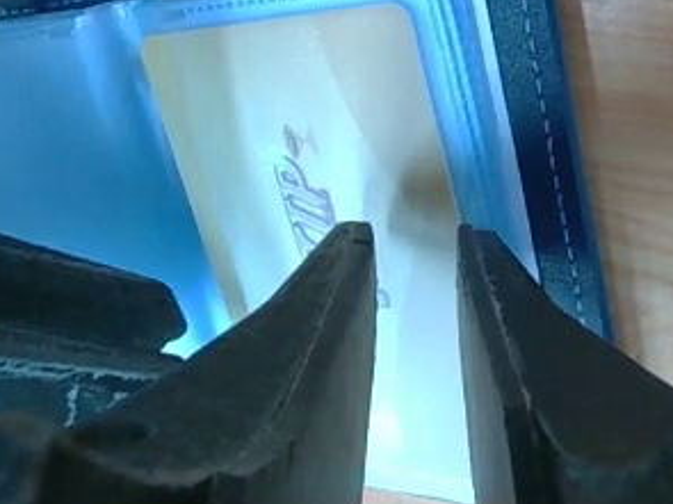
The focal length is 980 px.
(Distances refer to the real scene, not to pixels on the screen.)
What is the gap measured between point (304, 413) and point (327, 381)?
1.1 centimetres

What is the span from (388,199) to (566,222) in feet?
0.092

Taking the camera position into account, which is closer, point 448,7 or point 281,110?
point 448,7

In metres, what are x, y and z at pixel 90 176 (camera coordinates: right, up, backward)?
(-0.045, 0.014, -0.186)

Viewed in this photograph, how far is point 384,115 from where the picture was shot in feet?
0.482

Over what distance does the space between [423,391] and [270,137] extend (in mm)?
50

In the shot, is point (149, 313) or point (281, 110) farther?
point (149, 313)

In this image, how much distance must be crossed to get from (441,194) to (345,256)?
0.087ft

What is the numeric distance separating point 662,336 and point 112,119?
0.331ft

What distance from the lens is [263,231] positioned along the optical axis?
0.562 feet

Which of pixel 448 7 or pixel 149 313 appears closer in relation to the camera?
pixel 448 7

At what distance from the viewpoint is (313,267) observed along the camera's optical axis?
0.124 meters

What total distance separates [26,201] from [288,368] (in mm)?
122

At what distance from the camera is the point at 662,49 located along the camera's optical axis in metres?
0.128

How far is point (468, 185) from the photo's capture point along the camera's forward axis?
0.476ft

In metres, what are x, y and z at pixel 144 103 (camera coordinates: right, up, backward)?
(-0.033, 0.026, -0.174)

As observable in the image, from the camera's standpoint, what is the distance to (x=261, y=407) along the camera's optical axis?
8.3cm

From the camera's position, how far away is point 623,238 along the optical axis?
0.145 meters

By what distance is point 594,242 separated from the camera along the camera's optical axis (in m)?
0.145

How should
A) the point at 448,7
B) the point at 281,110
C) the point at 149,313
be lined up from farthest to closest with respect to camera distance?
the point at 149,313 → the point at 281,110 → the point at 448,7

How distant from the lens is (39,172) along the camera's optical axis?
0.193m

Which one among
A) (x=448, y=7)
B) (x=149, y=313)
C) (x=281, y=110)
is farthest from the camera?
(x=149, y=313)

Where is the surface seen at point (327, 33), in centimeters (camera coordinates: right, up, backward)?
(-0.1, 3.3, -14.6)
